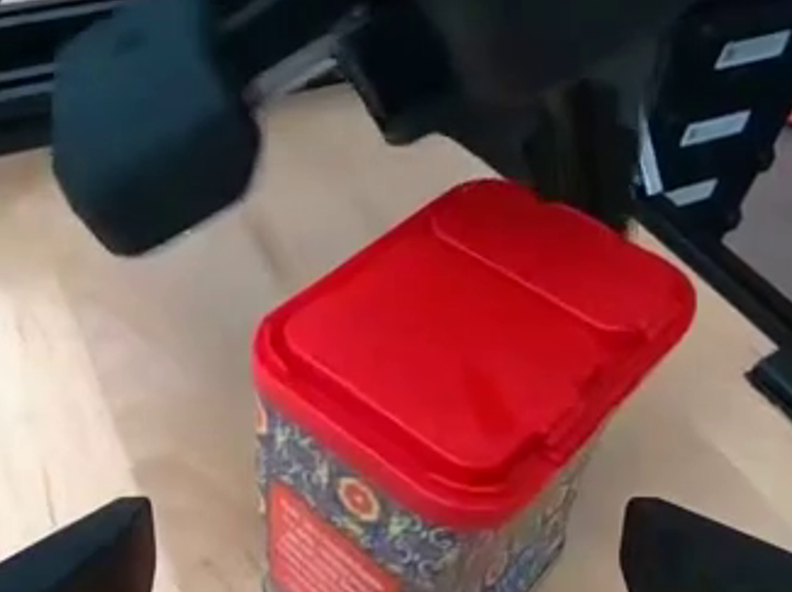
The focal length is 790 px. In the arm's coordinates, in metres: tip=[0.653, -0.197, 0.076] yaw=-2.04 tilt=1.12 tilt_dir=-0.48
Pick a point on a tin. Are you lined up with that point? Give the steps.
Tin: at (386, 542)
Going straight down, the gripper lands at: (386, 545)
Gap right in the image ≈ 0.000 m
Gap up in the image ≈ 0.004 m
Image right, in the arm's axes = (cos(yaw), sin(yaw)) = (cos(-2.04), sin(-2.04)) = (-0.452, -0.892)
Image up, in the arm's axes = (-sin(yaw), cos(yaw)) = (0.892, -0.452)
Move = gap right × image right + gap up × image up = 0.000 × (-0.452, -0.892) + 0.004 × (0.892, -0.452) = (0.004, -0.002) m
Target = tip + move = (0.653, -0.197) + (0.004, -0.002) = (0.657, -0.199) m
Distance to move = √(0.004² + (-0.002)²) = 0.004 m
Lined up (within 0.02 m)? 0.004 < 0.02, so yes
